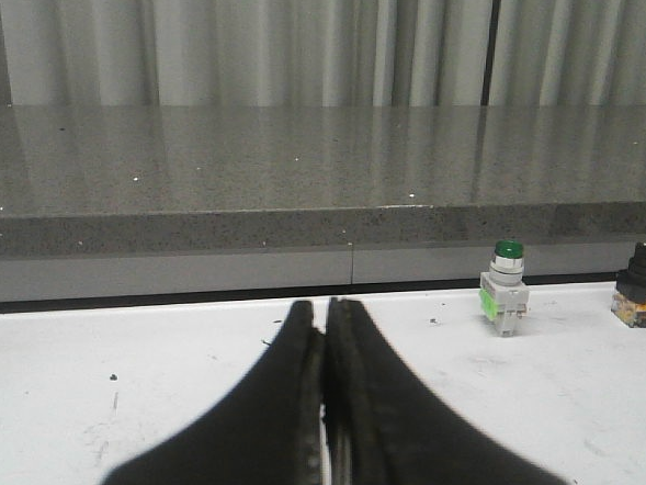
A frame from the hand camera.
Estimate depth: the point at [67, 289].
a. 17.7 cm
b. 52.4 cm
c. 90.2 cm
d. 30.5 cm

b

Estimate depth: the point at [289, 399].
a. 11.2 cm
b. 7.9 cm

b

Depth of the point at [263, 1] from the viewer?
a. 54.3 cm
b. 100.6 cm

b

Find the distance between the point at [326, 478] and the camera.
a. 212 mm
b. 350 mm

a

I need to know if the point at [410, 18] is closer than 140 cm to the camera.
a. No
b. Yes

b

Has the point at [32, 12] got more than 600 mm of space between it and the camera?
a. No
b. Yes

b

